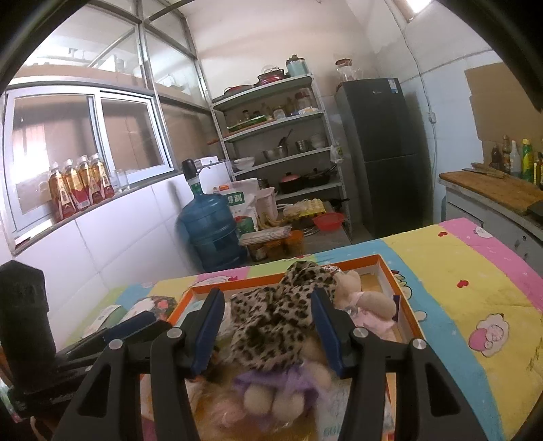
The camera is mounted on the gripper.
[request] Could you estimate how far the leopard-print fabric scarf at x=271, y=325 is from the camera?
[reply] 0.139 metres
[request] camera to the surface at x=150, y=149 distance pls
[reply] 1.022 metres
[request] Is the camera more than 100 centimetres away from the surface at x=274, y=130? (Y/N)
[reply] Y
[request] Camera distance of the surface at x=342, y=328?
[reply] 0.083 metres
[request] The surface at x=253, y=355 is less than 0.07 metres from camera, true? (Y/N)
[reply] N
